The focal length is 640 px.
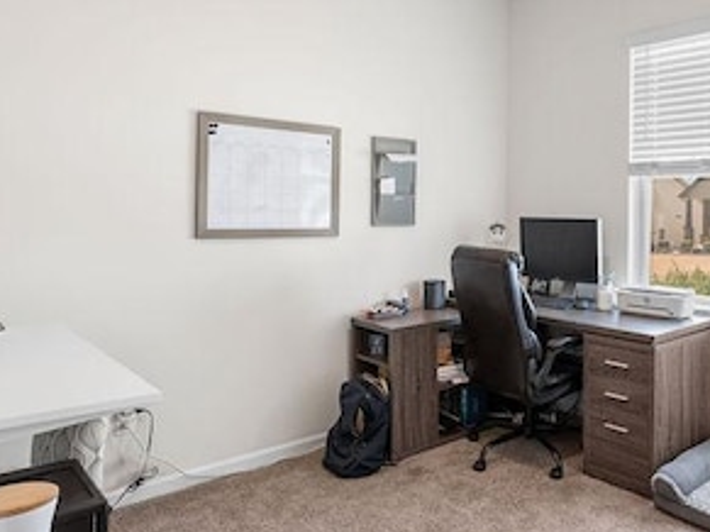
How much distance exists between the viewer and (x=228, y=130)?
3229 millimetres

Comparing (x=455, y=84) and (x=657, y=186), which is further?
(x=455, y=84)

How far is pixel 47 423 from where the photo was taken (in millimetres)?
1617

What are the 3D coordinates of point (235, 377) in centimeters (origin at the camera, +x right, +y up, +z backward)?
(-53, -52, -335)

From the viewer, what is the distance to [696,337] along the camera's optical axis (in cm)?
284

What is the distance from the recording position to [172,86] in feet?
10.2

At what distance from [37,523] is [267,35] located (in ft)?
8.86

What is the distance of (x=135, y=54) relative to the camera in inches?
119

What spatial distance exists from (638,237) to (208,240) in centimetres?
227

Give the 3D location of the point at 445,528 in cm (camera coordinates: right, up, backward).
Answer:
(39, -105, -264)

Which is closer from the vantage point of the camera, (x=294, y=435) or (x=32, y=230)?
(x=32, y=230)

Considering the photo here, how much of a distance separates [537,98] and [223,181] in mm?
2017

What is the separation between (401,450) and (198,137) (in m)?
1.81

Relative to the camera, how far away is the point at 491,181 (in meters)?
4.14

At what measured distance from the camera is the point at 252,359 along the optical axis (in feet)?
11.1

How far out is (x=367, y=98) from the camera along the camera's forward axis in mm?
3628

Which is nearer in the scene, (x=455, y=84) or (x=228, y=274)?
(x=228, y=274)

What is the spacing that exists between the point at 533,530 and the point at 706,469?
2.75ft

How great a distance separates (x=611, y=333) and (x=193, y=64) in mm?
2298

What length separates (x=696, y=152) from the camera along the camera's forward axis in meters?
3.05

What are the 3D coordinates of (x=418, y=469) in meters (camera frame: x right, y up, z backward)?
(0.34, -0.99, -3.21)
